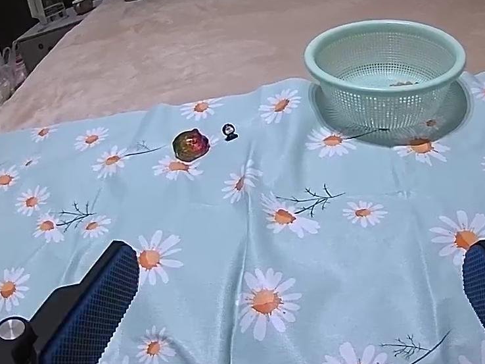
Q1. Quick check: width of the basket?
A1. roughly 0.17 m

Q2. Between the daisy-print cloth and the basket, what's closest to the camera?
A2. the daisy-print cloth

